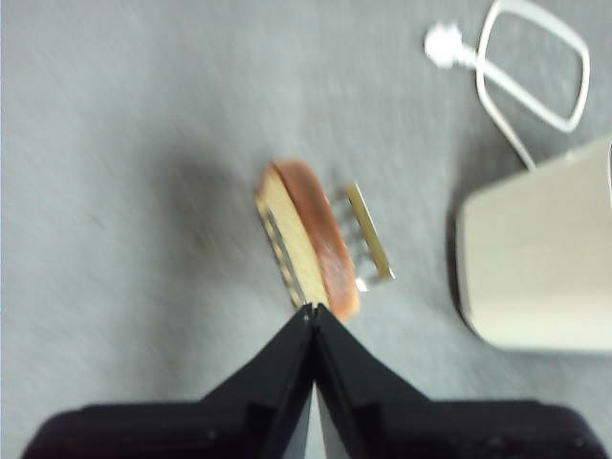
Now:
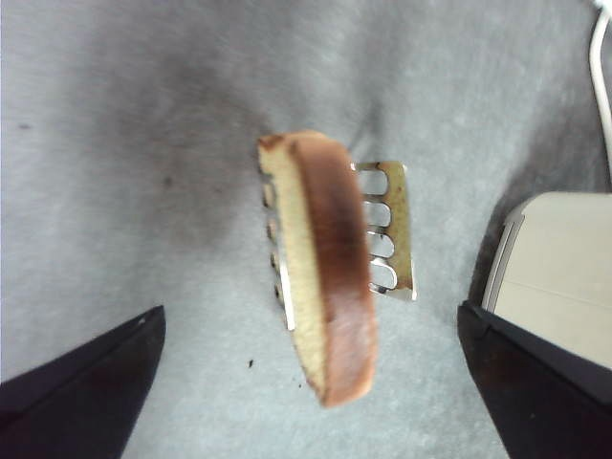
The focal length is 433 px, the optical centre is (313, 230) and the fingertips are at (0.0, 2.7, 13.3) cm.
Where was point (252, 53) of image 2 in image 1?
[237, 144]
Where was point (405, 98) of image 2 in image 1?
[352, 154]
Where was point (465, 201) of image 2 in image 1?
[420, 215]
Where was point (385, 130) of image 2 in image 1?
[344, 178]
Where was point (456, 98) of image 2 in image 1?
[389, 147]
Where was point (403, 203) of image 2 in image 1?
[364, 211]
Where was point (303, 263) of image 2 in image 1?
[297, 232]
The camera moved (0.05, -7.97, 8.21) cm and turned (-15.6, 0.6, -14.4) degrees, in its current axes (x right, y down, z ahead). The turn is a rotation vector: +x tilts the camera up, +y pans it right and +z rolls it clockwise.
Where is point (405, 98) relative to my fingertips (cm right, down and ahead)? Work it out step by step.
In image 1: (352, 154)
Lens distortion: small
Corrected for the turn = (352, 154) rotated by (15.6, -0.6, 14.4) degrees = (386, 38)
Parallax in y = 38 − 98 = -60 px
Pixels from centre = 38 − 230 = -192 px
Depth = (focal length × move down − pixels from centre × move ahead) / parallax = (433 × (-7.97) − (-192) × 8.21) / (-60) = (-3451.01 − (-1576.32)) / (-60) = -1874.69 / (-60) = 31.2 cm
Right of the camera = (x − centre x) × depth / focal length = (405 − 313) × 31.2 / 433 = 6.6 cm
Down from the camera = (y − centre y) × depth / focal length = (98 − 230) × 31.2 / 433 = -9.5 cm
Offset = (right, down, depth) − fingertips = (6.6, -9.5, 31.2) − (0.0, 2.7, 13.3) = (6.6, -12.2, 17.9) cm
Between the fingers? no
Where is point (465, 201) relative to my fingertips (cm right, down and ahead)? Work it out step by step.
In image 1: (420, 215)
Lens distortion: small
Corrected for the turn = (420, 215) rotated by (15.6, -0.6, 14.4) degrees = (435, 123)
Parallax in y = 123 − 201 = -78 px
Pixels from centre = 123 − 230 = -107 px
Depth = (focal length × move down − pixels from centre × move ahead) / parallax = (433 × (-7.97) − (-107) × 8.21) / (-78) = (-3451.01 − (-878.47)) / (-78) = -2572.54 / (-78) = 33.0 cm
Right of the camera = (x − centre x) × depth / focal length = (465 − 313) × 33.0 / 433 = 11.6 cm
Down from the camera = (y − centre y) × depth / focal length = (201 − 230) × 33.0 / 433 = -2.2 cm
Offset = (right, down, depth) − fingertips = (11.6, -2.2, 33.0) − (0.0, 2.7, 13.3) = (11.6, -4.9, 19.7) cm
Between the fingers? no
